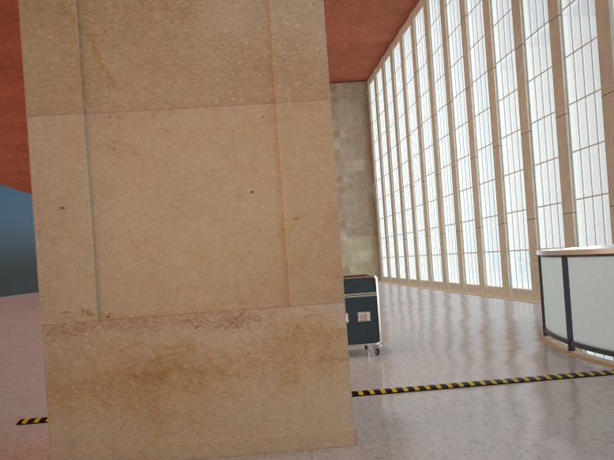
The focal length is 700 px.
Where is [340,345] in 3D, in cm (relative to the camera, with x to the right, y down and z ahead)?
(34, 118, 705)

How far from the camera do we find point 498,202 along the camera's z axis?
32068mm

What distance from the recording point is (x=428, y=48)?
41998 millimetres

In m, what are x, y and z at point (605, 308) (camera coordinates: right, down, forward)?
(4.56, 1.20, 10.72)

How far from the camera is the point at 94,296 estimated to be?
6.87m

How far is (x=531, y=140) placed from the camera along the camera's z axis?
28.3m

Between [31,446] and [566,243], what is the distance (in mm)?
21705

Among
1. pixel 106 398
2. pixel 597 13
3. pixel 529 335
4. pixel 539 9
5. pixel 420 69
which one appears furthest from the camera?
pixel 420 69

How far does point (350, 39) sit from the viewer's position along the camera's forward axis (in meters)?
50.3

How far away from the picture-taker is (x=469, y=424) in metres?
7.55

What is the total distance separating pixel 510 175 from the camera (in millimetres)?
30881

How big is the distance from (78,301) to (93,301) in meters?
0.15

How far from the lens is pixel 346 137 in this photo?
62.0 metres

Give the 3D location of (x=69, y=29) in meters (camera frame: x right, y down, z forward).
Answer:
(-2.35, -1.99, 6.98)

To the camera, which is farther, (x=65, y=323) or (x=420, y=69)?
(x=420, y=69)

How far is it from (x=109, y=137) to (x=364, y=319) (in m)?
7.58

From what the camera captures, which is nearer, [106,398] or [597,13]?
[106,398]

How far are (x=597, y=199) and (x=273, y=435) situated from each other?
19528 mm

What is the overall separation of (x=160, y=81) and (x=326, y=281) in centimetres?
261

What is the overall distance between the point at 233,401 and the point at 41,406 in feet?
15.6

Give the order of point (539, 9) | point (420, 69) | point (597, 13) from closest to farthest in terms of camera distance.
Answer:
1. point (597, 13)
2. point (539, 9)
3. point (420, 69)

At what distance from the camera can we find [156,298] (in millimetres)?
6952
